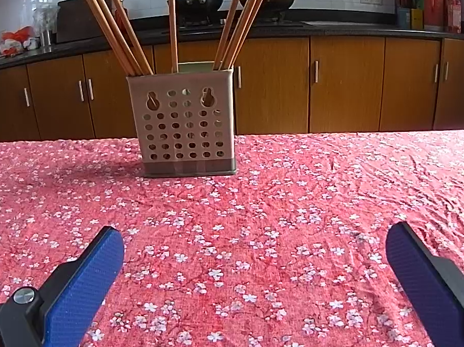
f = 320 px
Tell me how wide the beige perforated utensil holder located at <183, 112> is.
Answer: 12.7 cm
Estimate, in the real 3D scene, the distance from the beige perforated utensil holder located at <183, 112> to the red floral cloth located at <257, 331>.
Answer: 26.9 cm
